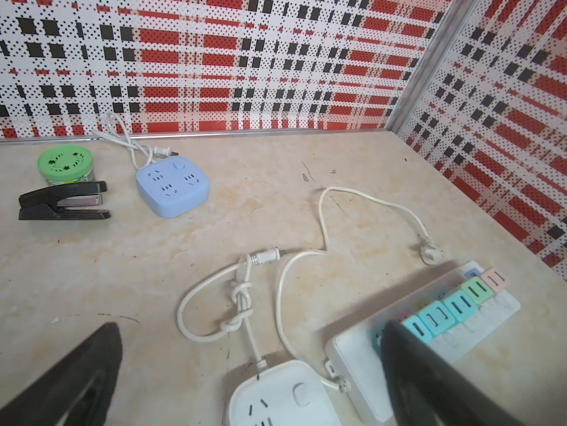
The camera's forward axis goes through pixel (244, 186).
Q: Could you work out the 3D offset from the gripper's fingertips to the teal plug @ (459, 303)? Three numbers please, in cm, along the camera axes: x right, y down, z forward.
A: 24.0, 7.5, 21.1
Q: Relative to the point where the closed fingertips meet, find the position of the long white power strip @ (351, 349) along the camera axes x right, y down, z forward. Give the answer in cm.
A: 11.2, 11.7, 19.9
